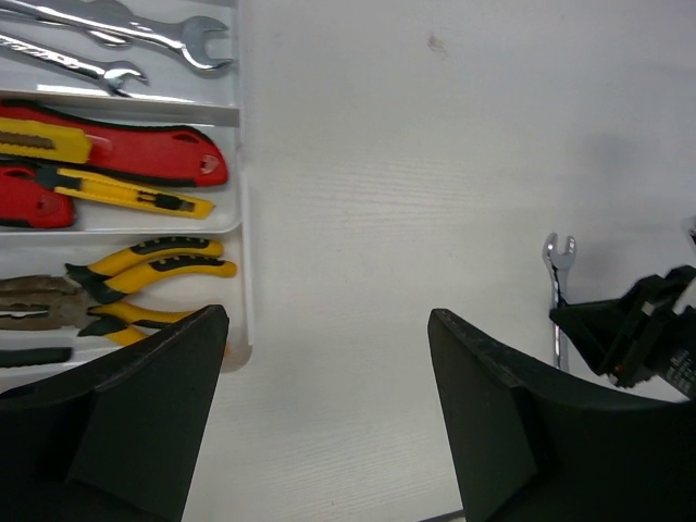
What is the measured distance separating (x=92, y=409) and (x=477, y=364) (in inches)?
3.10

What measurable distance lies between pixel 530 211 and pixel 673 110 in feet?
0.703

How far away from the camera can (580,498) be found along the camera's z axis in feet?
0.203

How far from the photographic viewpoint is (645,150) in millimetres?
441

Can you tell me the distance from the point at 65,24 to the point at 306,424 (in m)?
0.327

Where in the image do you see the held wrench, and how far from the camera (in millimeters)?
(557, 277), 423 millimeters

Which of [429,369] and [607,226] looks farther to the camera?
[607,226]

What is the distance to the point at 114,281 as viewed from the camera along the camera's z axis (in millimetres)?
263

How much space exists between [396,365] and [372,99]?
0.224 m

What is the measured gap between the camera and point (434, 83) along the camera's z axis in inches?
13.78

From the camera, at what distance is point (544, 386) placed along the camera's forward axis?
0.078 m

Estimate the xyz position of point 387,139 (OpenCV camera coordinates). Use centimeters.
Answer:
(3.5, -10.3, 34.3)

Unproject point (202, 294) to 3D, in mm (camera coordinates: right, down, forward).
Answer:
(-102, 19, 307)

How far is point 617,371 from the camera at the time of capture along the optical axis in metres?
0.347

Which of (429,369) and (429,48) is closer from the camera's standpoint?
(429,48)

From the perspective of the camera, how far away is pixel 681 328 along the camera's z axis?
308mm

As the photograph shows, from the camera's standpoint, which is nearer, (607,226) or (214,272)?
(214,272)

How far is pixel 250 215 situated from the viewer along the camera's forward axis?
313 millimetres
